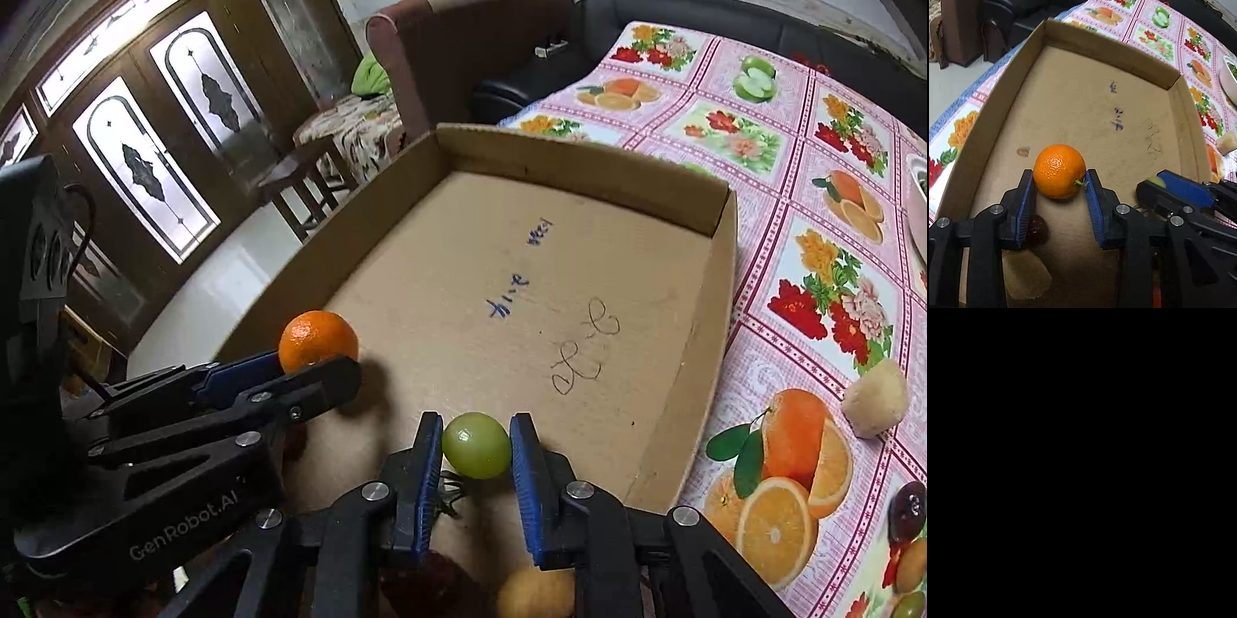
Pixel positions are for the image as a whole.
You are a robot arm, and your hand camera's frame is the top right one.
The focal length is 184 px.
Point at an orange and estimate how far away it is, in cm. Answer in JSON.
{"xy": [1060, 174], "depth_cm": 10.5}
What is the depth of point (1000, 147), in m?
0.143
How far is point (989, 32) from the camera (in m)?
1.092
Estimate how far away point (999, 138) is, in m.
0.147
